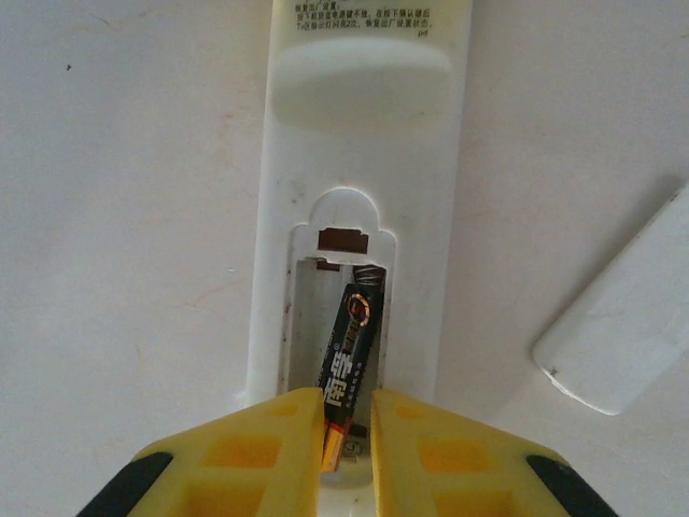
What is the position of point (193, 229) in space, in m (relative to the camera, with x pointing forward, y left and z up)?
(0.128, 0.045, 0.009)

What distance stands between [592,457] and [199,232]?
12.4 centimetres

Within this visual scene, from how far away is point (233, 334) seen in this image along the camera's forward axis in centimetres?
12.7

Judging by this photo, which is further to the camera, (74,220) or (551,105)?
(74,220)

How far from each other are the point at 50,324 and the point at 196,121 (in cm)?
8.5

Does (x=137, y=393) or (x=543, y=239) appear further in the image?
(x=137, y=393)

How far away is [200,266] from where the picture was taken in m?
0.128

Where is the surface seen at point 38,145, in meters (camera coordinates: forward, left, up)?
(0.138, 0.100, 0.037)

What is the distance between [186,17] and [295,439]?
0.398 feet

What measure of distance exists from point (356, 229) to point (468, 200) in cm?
3.3

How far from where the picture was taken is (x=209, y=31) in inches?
4.83

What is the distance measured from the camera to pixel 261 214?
107 mm

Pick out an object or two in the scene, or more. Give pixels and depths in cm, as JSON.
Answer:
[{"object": "table", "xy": [129, 215], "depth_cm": 13.2}]

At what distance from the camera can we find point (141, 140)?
0.425 feet

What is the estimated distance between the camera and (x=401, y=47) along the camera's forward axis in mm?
96

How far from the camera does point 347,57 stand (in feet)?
0.328

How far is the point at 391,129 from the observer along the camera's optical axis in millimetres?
98

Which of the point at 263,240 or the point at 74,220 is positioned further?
the point at 74,220
